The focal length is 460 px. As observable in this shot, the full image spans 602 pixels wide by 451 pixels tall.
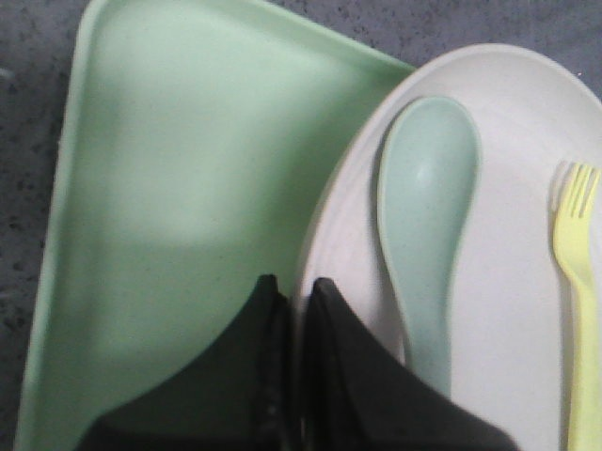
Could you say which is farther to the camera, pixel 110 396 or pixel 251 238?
pixel 251 238

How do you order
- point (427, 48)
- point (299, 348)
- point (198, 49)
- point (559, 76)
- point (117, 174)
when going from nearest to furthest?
point (299, 348) < point (117, 174) < point (198, 49) < point (559, 76) < point (427, 48)

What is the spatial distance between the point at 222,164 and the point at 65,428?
88mm

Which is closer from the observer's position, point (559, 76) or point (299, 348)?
point (299, 348)

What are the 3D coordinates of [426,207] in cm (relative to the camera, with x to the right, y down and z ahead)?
(5.0, 0.1, 18.4)

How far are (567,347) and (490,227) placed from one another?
7.6cm

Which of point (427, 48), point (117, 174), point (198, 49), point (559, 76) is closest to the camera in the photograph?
point (117, 174)

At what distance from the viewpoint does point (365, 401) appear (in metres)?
0.067

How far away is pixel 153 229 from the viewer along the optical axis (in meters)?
0.141

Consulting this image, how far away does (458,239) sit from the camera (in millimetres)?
192

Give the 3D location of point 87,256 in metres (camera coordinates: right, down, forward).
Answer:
(-0.060, 0.014, 0.129)

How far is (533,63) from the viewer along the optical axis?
180 millimetres

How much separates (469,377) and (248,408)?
0.509ft

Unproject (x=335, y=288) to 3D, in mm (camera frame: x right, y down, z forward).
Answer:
(8, 21, 115)

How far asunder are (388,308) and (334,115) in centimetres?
8.0

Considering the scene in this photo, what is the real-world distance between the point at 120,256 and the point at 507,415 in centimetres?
17.2

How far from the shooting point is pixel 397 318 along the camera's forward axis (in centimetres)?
17.3

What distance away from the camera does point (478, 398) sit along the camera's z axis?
0.191 m

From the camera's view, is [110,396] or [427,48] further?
[427,48]

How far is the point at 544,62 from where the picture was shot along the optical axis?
7.13 inches

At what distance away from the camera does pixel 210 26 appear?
0.529 ft

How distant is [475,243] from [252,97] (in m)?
0.112

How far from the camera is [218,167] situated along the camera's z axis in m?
0.157
